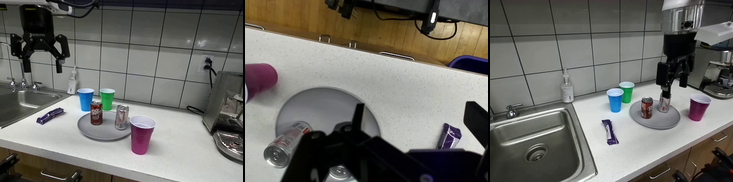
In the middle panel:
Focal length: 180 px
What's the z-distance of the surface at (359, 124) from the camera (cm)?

~12.0 cm

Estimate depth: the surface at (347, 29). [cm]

~124.3 cm

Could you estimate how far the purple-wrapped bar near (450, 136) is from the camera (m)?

~0.413 m

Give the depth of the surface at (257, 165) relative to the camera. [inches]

~21.1 in

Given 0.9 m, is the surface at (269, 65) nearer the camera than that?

Yes

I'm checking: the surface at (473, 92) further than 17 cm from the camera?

Yes

